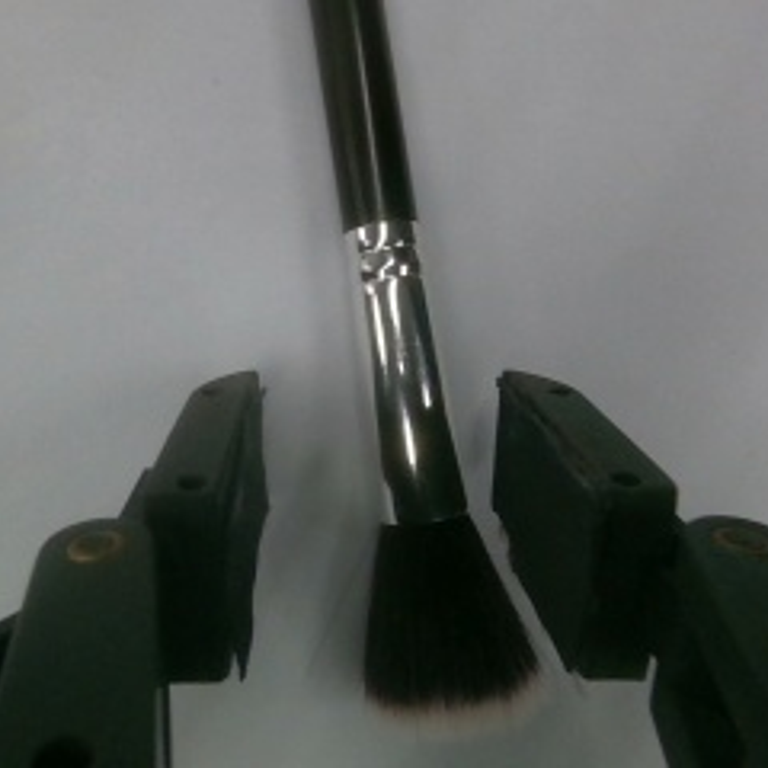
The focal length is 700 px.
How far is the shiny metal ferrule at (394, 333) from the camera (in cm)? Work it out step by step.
True size ≈ 4.2 cm
Opposite edges: (374, 222), (430, 521)
Apparent size = √((430 − 374)² + (521 − 222)²) = 304 px
Distance from the camera = focal length × true size / apparent size = 700 × 4.2 / 304 = 9.7 cm
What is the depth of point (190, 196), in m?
0.115
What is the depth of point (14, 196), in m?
0.113
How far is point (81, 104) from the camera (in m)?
0.114
